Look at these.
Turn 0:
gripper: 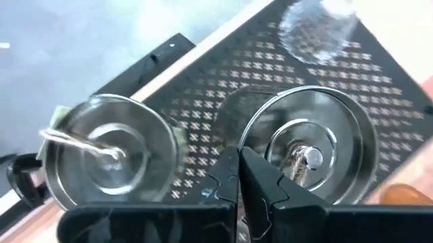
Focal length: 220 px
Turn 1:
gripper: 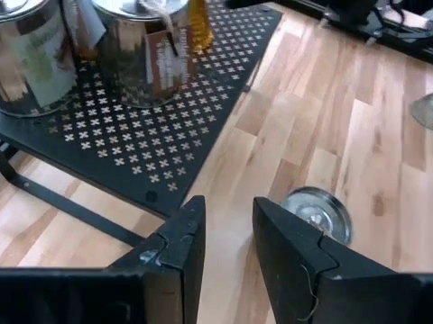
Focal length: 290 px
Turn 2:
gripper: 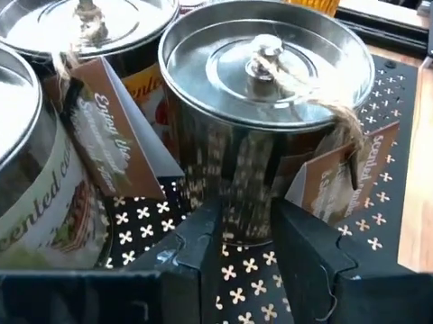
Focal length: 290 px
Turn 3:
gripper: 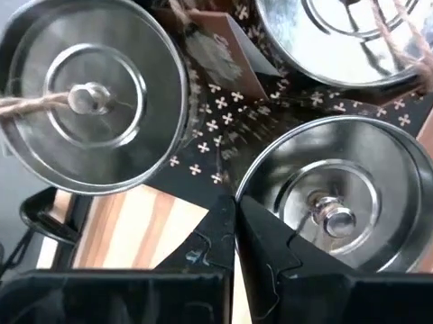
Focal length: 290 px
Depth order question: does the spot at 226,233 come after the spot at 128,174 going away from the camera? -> no
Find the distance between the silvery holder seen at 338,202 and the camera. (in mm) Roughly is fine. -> about 115 mm
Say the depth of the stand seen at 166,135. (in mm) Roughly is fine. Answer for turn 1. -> about 258 mm
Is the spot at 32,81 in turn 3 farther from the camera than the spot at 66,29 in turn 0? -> no
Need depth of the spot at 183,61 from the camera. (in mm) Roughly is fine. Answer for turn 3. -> about 110 mm
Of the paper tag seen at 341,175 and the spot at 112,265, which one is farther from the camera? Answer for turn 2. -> the spot at 112,265
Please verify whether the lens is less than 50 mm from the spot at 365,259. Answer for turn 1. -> no
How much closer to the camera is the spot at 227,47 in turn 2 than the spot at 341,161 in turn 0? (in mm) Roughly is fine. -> 28 mm
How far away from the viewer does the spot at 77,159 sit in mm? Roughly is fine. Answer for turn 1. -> about 229 mm
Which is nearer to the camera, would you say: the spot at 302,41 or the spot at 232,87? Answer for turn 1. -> the spot at 232,87
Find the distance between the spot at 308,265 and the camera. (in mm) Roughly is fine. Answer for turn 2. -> about 71 mm
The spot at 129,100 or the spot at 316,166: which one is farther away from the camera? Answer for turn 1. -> the spot at 316,166
